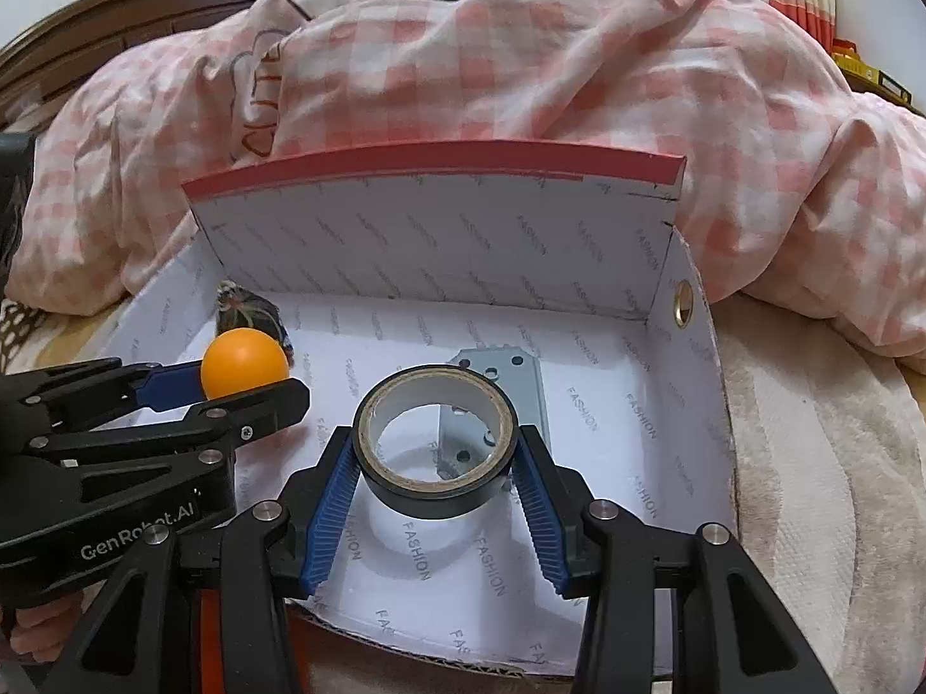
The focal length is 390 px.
For a two-finger grasp, how wide is the black tape roll?
1: 4.6 cm
2: 9.2 cm
3: 6.5 cm
4: 13.1 cm
1

Depth to the box at (393, 259), please.
1: 20.5 cm
2: 13.8 cm
3: 30.3 cm
4: 9.3 cm
1

Depth reading at the ball?
1: 7.4 cm
2: 14.1 cm
2

